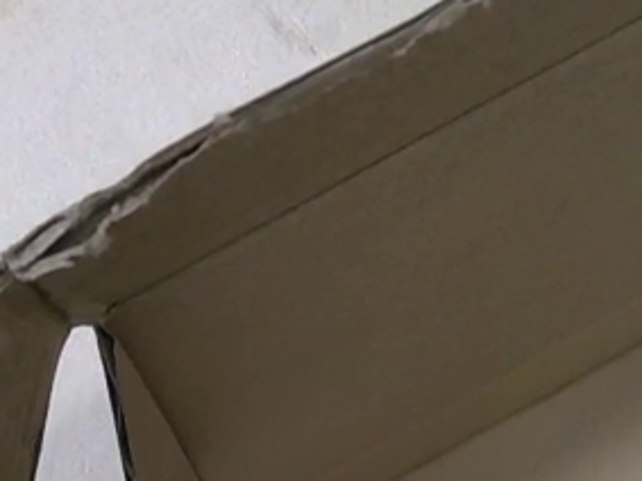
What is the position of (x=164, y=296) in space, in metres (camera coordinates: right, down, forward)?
(-0.020, 0.007, 0.110)

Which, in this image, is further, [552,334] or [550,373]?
[550,373]

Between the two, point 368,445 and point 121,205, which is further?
point 368,445

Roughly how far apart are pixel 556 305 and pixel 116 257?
0.386 feet

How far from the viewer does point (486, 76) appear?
0.12 meters

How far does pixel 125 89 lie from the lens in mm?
302

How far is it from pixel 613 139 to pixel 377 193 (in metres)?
0.05

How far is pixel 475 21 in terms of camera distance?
0.11 metres

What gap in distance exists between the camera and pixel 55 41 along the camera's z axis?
0.31 m

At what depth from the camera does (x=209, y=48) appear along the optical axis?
12.15 inches

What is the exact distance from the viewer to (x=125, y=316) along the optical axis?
10.9 centimetres

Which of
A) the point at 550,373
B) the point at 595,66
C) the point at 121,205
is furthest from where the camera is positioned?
the point at 550,373

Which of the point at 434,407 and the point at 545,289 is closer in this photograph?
the point at 545,289

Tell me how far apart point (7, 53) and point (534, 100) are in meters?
0.23

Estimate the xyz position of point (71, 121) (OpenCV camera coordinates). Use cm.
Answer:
(-8.4, -4.0, 29.7)

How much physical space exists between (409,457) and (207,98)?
14.0 centimetres

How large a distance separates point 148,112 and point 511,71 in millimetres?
197

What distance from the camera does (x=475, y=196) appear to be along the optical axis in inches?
5.41

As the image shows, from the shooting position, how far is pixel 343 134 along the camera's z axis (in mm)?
109

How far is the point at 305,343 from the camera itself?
0.14m

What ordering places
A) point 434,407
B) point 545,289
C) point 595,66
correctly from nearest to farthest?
point 595,66 < point 545,289 < point 434,407

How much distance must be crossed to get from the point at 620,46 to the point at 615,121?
0.02m

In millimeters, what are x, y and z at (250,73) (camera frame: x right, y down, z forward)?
(-24, -55, 303)
